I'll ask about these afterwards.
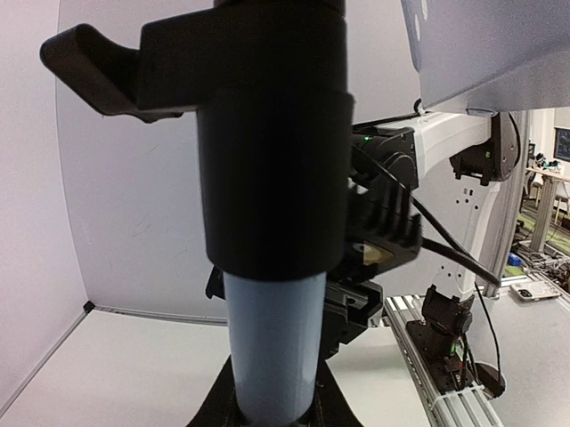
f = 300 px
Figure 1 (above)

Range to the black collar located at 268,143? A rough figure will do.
Somewhere near 4 centimeters.
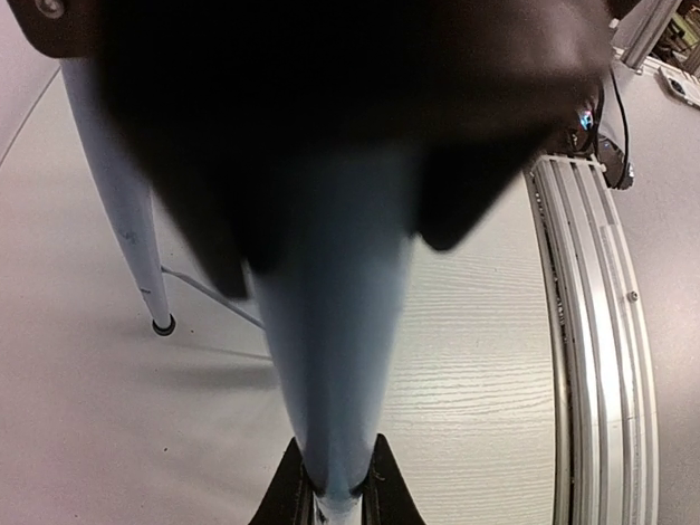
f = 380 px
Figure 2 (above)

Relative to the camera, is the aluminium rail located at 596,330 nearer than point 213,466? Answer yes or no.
No.
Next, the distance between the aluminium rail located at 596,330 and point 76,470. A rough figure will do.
Roughly 50 centimeters.
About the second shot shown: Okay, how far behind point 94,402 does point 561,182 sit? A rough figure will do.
Roughly 11 centimeters farther from the camera.
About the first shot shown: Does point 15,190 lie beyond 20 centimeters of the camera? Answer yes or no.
Yes.
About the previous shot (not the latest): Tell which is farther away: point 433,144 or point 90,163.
I'd go with point 90,163.
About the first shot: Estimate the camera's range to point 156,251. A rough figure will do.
It's about 61 centimeters away.
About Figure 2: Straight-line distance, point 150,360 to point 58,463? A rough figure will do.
It's about 14 centimeters.
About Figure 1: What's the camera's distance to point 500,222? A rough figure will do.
The camera is 61 centimeters from point 500,222.
